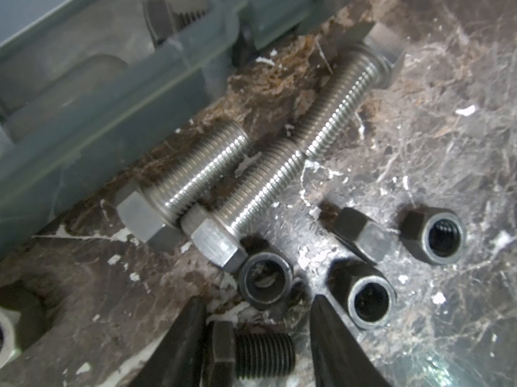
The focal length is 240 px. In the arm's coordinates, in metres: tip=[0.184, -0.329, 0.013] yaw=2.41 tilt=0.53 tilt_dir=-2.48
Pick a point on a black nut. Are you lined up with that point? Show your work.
Black nut: pixel (432, 229)
Spot straight below the gripper: (254, 304)
Error right in the image ≈ 0.078 m
Error up in the image ≈ 0.028 m
Image right, in the arm's axes = (cos(yaw), sin(yaw)) = (cos(2.41), sin(2.41)) = (-0.744, 0.668)
Image up, in the arm's axes = (-sin(yaw), cos(yaw)) = (-0.668, -0.744)
Move = error right · image right + error up · image up = 0.078 · (-0.744, 0.668) + 0.028 · (-0.668, -0.744) = (-0.077, 0.031) m
Goal = tip + move = (0.184, -0.329) + (-0.077, 0.031) = (0.107, -0.298) m
Length of the move = √((-0.077)² + 0.031²) = 0.083 m
Lined up (within 0.02 m)? 0.083 ≥ 0.02, so no
